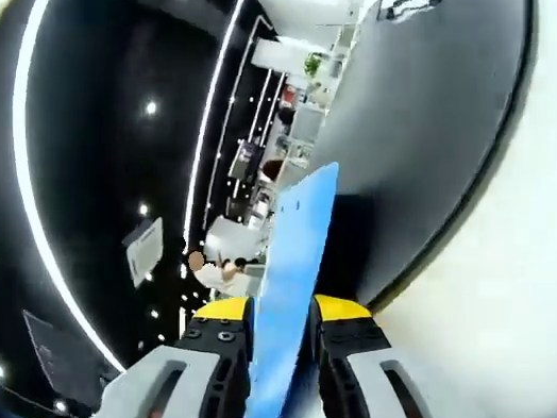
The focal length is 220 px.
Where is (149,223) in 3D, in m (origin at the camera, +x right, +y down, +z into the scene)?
(-2.091, 0.262, 3.221)

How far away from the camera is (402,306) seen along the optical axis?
96 millimetres

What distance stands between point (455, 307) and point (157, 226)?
3880 millimetres

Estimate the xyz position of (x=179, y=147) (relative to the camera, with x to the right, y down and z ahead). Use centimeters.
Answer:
(-172.8, -105.3, 353.4)

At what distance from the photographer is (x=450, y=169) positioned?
0.259 ft

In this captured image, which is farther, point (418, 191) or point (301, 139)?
point (301, 139)

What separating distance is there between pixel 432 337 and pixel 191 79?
4.018m

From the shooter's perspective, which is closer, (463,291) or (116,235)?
(463,291)

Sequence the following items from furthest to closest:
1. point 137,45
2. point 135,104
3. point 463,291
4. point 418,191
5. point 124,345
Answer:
point 124,345
point 135,104
point 137,45
point 418,191
point 463,291

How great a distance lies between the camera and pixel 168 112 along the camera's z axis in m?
2.917

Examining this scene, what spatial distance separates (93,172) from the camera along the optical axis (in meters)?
1.935

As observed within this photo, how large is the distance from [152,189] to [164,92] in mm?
1544

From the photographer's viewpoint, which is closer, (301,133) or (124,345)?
(301,133)

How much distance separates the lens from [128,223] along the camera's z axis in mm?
2845

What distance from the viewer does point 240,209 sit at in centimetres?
373.2

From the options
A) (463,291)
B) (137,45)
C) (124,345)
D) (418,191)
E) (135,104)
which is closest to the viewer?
(463,291)

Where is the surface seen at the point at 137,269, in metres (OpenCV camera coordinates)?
(-2.241, 0.992, 2.996)

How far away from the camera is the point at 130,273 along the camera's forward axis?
10.211 feet

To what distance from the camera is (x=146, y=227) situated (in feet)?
10.314

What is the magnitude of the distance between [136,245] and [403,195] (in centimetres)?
352.9

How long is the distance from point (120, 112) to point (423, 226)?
300.7cm

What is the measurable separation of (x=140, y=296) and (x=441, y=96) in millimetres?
4738

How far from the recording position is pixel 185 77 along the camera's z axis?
290.7cm
